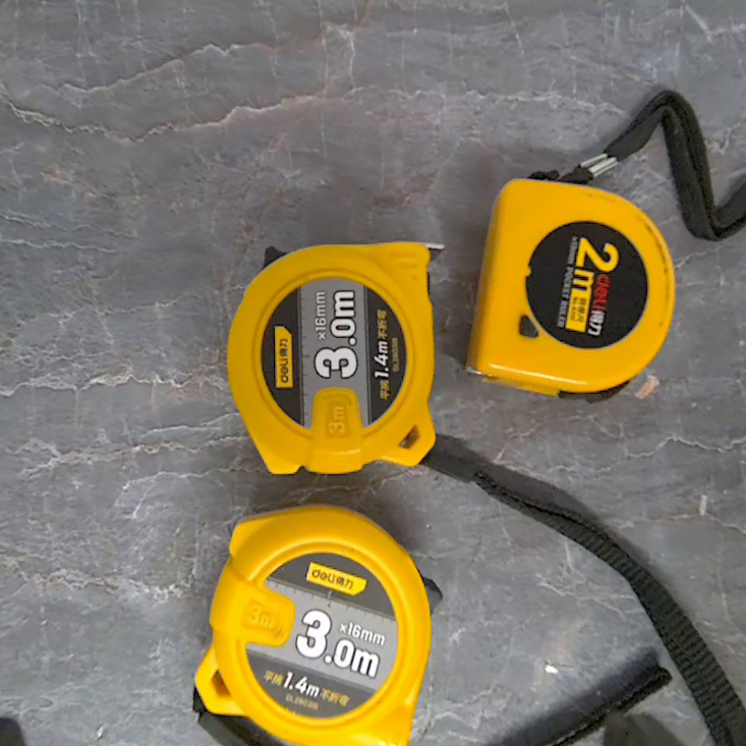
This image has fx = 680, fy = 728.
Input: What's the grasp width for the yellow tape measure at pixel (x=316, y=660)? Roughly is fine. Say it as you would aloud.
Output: fifty-eight millimetres
